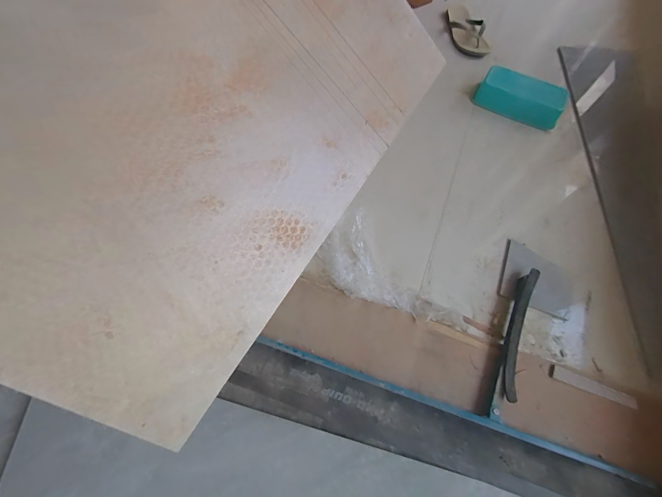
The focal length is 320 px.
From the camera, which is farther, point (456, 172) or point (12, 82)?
point (456, 172)

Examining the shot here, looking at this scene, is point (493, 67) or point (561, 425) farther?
point (493, 67)

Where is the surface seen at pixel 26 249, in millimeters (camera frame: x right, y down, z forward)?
(-247, 1, 258)

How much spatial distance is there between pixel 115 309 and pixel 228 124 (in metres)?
0.208

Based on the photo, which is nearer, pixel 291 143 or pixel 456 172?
pixel 291 143

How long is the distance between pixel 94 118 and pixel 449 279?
28.65 inches

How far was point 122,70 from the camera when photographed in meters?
0.284

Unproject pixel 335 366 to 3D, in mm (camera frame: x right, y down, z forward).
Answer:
(8, 241, 653)

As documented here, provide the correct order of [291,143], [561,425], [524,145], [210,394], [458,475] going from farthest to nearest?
1. [524,145]
2. [561,425]
3. [458,475]
4. [291,143]
5. [210,394]

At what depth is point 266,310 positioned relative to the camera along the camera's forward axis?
0.356 m

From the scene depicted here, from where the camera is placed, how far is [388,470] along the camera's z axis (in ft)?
1.850

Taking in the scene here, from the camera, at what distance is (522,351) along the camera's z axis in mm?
697

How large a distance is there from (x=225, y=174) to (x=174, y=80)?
0.096 metres

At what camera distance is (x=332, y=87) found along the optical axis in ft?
1.268

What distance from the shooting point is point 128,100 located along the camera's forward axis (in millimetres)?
286

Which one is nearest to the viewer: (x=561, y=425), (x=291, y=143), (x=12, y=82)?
(x=12, y=82)

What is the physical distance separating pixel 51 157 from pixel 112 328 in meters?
0.153

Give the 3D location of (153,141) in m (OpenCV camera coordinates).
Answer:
(-0.166, -0.099, 0.297)

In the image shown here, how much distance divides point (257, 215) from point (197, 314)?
4.65 inches

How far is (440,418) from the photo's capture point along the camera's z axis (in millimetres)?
604

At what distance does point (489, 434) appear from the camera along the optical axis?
23.18 inches

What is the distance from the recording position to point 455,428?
601 millimetres

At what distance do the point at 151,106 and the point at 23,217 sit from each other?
0.139m
